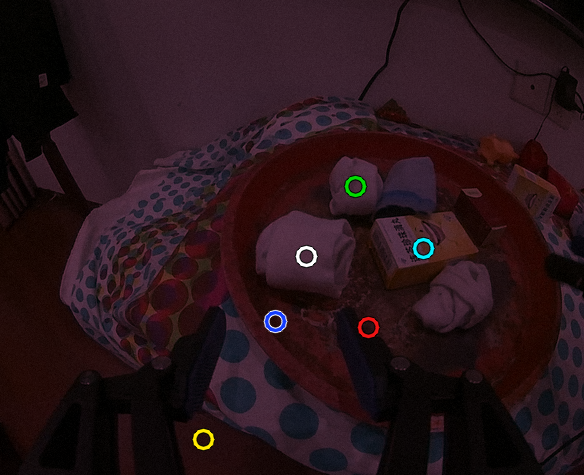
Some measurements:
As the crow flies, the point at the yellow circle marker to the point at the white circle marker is 79 centimetres.
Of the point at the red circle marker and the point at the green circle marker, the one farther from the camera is the point at the green circle marker.
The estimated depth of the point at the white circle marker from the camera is 16 centimetres.
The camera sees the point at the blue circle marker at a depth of 18 centimetres.
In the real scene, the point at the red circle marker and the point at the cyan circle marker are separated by 7 centimetres, point to point.
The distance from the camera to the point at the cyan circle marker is 19 centimetres.
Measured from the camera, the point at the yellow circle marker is 59 centimetres away.
